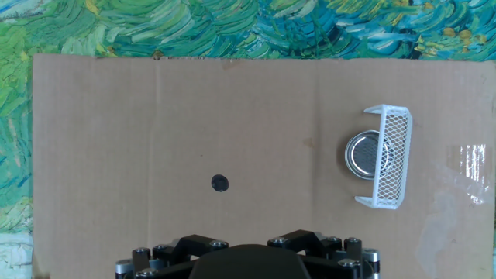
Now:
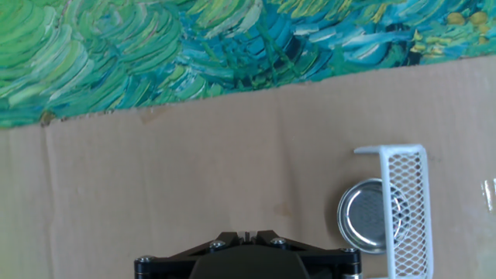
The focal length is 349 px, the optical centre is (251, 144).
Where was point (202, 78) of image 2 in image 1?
[267, 45]
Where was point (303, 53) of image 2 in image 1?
[340, 39]
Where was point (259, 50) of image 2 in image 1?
[309, 31]
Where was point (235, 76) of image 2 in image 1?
[290, 47]
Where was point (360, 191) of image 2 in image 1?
[364, 137]
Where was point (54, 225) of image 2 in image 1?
[153, 129]
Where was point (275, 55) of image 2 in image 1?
[320, 37]
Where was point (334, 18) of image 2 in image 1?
[365, 17]
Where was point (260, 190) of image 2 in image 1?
[295, 128]
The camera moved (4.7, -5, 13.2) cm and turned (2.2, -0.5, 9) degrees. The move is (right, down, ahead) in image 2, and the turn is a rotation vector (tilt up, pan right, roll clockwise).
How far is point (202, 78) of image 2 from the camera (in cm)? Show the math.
In image 1: (267, 45)
Lens distortion: small
Without the rotation = (267, 45) rotated by (-2.2, 0.5, -9) degrees = (255, 58)
Shift in x = 255 - 202 = 53 px
Pixels from centre = 255 - 251 = 4 px
Depth = (focal length · move right - pixels from centre · move ahead) / shift = (349 · 4.7 - 4 · 13.2) / 53 = (1640.3 - 52.8) / 53 = 1587.5 / 53 = 30.0 cm
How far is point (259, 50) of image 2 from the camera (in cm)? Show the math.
In image 1: (309, 31)
Lens distortion: small
Without the rotation = (309, 31) rotated by (-2.2, 0.5, -9) degrees = (294, 38)
Shift in x = 294 - 259 = 35 px
Pixels from centre = 294 - 251 = 43 px
Depth = (focal length · move right - pixels from centre · move ahead) / shift = (349 · 4.7 - 43 · 13.2) / 35 = (1640.3 - 567.6) / 35 = 1072.7 / 35 = 30.6 cm
